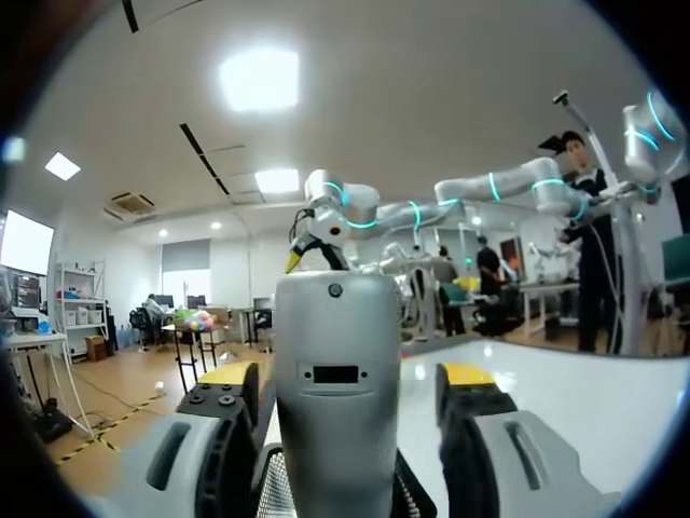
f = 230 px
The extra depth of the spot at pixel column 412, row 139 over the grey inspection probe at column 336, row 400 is 2.30m.
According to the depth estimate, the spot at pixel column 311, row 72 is 1.32m from the camera.
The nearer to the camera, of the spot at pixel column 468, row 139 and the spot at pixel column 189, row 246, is the spot at pixel column 468, row 139.
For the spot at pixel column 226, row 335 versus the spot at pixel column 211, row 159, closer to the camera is the spot at pixel column 211, row 159.
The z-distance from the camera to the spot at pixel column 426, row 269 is 2.11m.
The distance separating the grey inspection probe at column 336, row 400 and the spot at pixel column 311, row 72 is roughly 2.05m.
